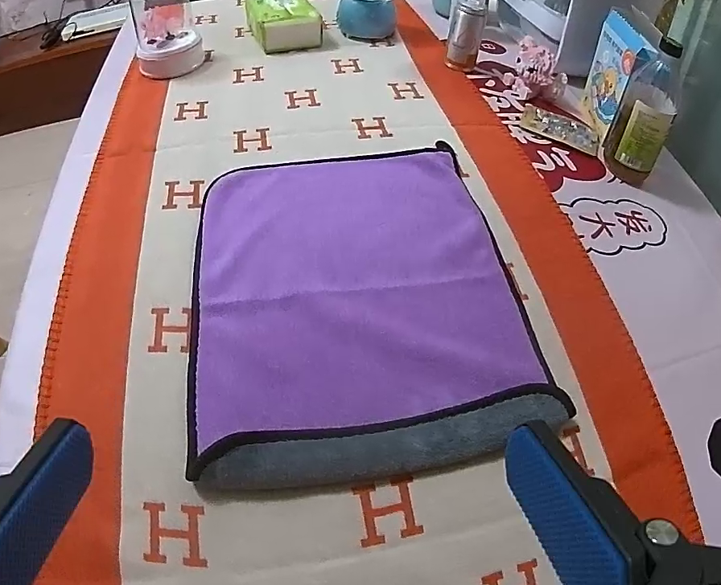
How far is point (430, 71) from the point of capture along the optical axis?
27.74 inches

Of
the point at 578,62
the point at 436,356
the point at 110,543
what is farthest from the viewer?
the point at 578,62

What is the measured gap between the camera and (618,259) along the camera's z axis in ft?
1.621

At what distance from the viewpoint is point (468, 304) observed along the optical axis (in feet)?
1.421

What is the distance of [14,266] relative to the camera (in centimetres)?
133.4

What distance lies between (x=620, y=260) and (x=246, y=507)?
44.4cm

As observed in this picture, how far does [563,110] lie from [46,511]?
0.778 meters

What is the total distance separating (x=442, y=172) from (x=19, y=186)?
5.760 ft

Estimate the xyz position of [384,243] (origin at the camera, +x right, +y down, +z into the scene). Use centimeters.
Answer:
(2.3, -4.7, 46.8)

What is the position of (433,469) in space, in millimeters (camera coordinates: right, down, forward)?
(56, 129, 345)

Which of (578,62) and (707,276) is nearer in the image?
(707,276)

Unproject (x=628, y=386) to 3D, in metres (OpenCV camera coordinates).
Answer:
(0.246, 0.084, 0.398)

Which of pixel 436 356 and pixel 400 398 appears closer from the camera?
pixel 400 398

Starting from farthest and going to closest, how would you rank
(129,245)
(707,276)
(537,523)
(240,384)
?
(707,276) → (129,245) → (240,384) → (537,523)

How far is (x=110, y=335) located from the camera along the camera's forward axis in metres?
0.387

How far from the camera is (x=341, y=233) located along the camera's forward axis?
0.473 meters

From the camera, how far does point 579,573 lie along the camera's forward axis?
0.256 feet

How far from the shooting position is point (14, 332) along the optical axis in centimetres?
37.7

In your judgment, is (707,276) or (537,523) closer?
(537,523)

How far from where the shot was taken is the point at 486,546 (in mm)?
311

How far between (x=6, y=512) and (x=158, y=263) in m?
0.400

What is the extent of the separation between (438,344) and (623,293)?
221mm

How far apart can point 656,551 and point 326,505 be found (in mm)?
286
